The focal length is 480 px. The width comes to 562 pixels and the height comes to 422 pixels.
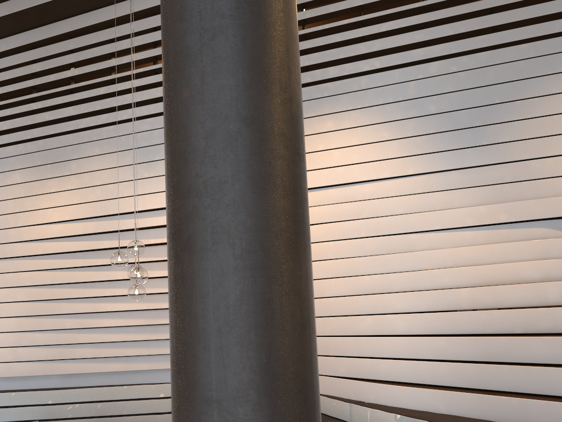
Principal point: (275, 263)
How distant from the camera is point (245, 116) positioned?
3.71 feet

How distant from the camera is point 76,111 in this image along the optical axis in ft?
18.9

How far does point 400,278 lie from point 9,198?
15.7ft

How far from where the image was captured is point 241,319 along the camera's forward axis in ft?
3.53

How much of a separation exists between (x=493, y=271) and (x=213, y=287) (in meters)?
3.37

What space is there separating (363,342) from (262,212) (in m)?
3.25

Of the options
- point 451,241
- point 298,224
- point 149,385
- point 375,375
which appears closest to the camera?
point 298,224

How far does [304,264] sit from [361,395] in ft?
10.2

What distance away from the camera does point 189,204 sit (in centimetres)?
113

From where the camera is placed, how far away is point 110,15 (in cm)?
571

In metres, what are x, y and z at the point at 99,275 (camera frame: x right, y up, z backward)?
(-2.06, -0.14, -5.67)

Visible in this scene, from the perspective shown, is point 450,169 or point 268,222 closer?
point 268,222

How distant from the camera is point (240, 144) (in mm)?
1120

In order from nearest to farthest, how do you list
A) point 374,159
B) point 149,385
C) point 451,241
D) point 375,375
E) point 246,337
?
point 246,337 < point 375,375 < point 451,241 < point 374,159 < point 149,385

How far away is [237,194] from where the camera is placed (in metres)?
1.11

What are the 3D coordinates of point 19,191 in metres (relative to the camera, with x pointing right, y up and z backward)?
(-3.13, 0.88, -5.92)

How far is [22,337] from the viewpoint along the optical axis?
5.84 m

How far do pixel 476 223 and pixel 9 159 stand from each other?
17.9 feet

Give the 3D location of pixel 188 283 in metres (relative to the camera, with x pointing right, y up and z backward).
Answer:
(-0.20, -0.05, -1.12)

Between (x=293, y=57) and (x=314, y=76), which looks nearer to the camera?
(x=293, y=57)

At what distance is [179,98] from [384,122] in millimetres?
3794

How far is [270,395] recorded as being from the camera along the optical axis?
1070 millimetres

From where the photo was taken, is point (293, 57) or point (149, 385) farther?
point (149, 385)
